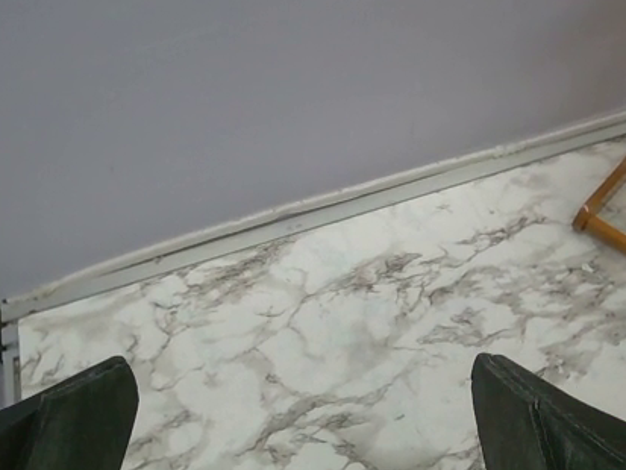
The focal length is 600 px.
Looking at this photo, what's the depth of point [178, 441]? Around 54.9 cm.
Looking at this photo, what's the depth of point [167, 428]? Around 55.8 cm.
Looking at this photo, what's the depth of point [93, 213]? Around 62.0 cm.
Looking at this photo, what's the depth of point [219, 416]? Around 55.9 cm.
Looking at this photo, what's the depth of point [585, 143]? Around 69.1 cm.
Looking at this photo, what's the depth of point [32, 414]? Around 10.0 cm.
